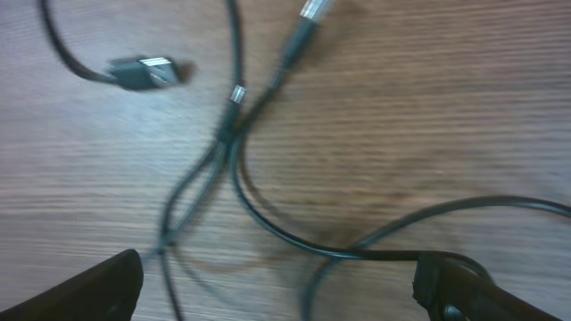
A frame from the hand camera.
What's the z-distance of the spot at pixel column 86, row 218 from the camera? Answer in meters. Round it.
0.16 meters
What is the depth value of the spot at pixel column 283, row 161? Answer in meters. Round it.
0.13 meters
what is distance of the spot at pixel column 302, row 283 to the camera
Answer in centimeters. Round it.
13 centimeters
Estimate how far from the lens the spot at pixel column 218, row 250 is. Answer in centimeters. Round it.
14 centimeters
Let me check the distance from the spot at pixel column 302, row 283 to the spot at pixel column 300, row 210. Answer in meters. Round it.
0.03 meters
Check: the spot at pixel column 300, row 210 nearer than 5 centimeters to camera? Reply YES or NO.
NO
